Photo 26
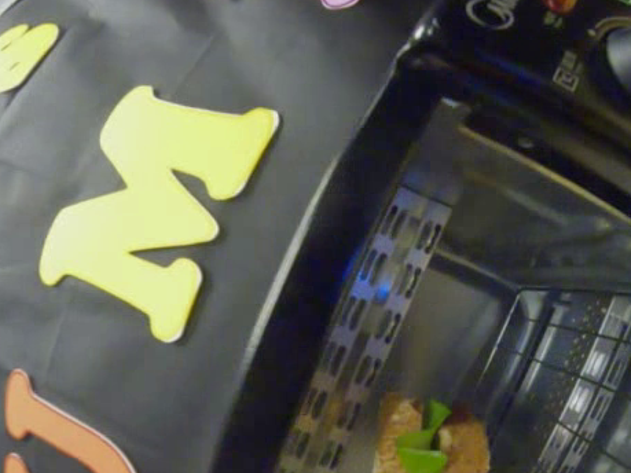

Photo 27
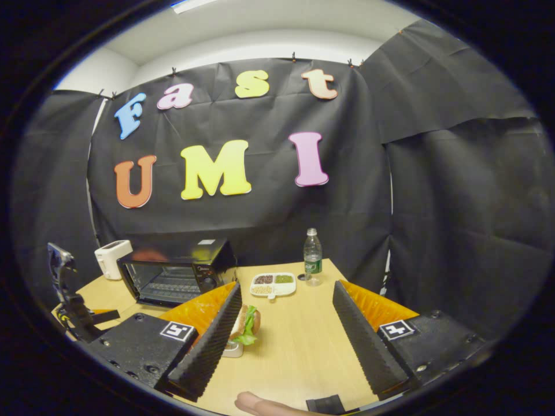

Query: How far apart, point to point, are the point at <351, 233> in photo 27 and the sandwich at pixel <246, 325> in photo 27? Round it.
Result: Roughly 0.76 m.
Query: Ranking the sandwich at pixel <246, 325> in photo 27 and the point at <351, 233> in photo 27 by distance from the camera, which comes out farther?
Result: That would be the point at <351, 233> in photo 27.
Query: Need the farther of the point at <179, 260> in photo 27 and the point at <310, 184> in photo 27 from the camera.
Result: Looks like the point at <310, 184> in photo 27.
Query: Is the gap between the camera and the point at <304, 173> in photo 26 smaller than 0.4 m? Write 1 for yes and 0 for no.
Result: 0
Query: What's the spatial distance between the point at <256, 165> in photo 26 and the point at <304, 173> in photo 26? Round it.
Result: The distance is about 0.07 m.
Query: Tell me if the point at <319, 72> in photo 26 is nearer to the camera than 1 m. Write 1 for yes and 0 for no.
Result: 1
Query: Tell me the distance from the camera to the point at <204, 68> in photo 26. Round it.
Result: The camera is 0.62 m from the point at <204, 68> in photo 26.
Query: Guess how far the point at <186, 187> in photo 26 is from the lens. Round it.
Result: Somewhere near 0.58 m.
